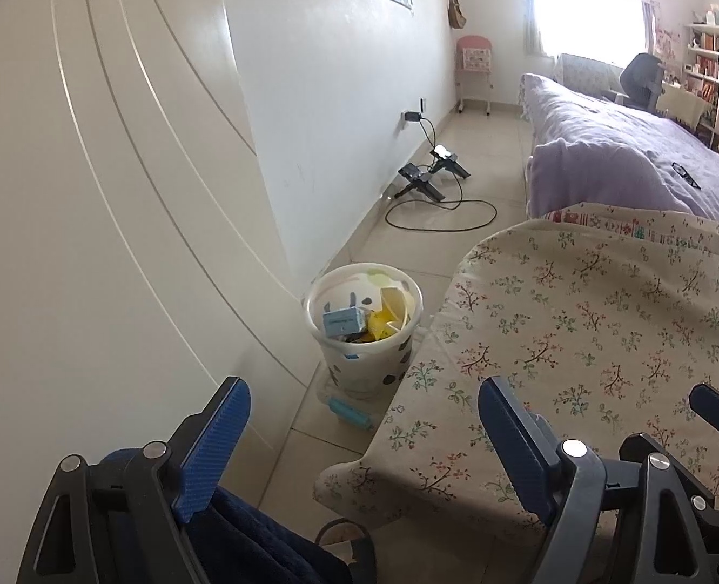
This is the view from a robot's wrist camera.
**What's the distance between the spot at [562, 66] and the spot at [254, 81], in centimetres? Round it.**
269

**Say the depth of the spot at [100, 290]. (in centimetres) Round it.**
26

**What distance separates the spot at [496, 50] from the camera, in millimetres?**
2296

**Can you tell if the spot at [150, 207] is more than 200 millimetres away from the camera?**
yep

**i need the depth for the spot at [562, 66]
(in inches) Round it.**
73

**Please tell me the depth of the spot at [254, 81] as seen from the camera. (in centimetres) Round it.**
55

